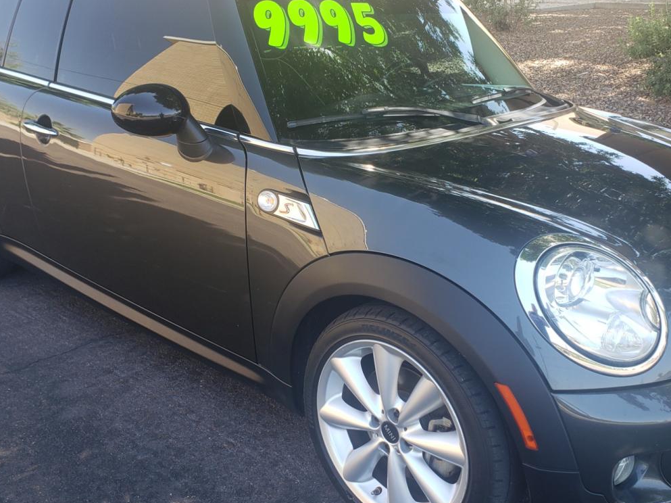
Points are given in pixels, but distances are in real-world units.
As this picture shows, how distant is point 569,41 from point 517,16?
4.23 ft

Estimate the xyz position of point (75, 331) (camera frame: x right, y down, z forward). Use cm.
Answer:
(-135, 42, 411)

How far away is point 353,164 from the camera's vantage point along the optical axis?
259cm

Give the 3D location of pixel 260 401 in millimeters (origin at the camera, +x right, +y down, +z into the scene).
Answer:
(-328, 657, 3448)

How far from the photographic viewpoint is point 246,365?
296 centimetres

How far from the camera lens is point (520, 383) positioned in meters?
2.06

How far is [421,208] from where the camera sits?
2344mm

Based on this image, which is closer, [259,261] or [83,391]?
[259,261]

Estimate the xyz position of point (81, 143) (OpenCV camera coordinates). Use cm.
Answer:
(-107, -45, 334)

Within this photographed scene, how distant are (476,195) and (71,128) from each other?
1890 mm

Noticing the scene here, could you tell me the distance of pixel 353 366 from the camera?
2512 mm

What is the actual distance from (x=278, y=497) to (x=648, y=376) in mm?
1400

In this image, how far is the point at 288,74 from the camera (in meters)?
2.86

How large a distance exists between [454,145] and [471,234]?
62 centimetres

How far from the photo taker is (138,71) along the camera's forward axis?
321 centimetres

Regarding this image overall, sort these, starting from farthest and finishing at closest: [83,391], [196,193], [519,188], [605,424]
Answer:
[83,391]
[196,193]
[519,188]
[605,424]

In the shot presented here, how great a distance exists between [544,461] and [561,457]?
5 centimetres

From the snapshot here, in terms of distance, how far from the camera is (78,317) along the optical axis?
427 cm

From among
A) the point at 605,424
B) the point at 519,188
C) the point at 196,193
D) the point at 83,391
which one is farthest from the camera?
the point at 83,391

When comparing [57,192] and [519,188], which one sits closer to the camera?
[519,188]

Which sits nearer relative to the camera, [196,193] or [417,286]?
[417,286]

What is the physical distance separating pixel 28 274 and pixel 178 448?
7.21ft

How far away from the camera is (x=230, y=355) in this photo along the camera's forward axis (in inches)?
118
